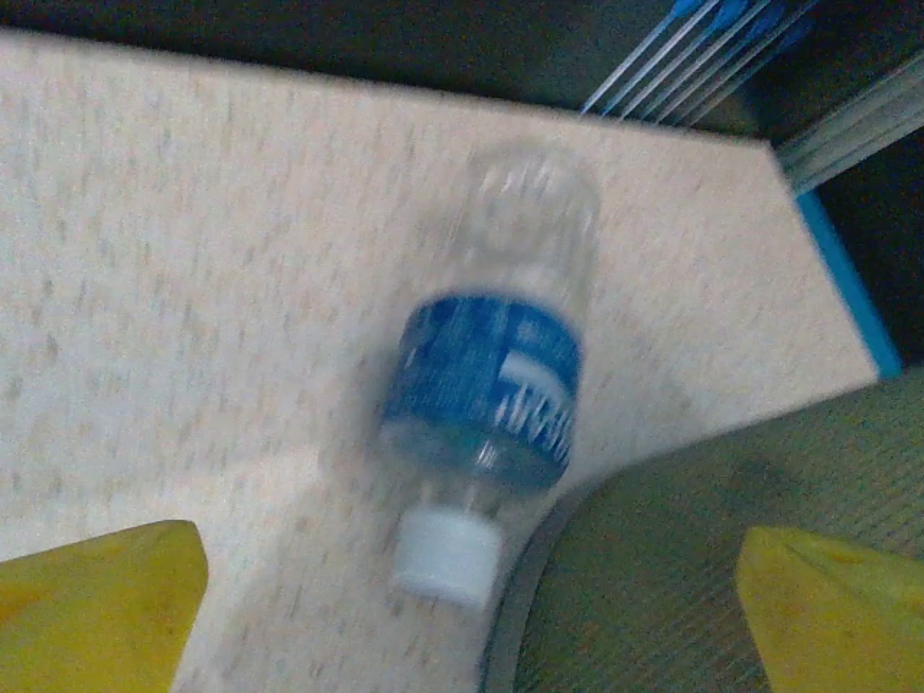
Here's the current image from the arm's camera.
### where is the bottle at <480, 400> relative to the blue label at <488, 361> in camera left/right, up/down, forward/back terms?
0.1 in to the left, then 0.4 in down, then 0.2 in back

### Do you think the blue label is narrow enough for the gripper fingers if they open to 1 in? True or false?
false

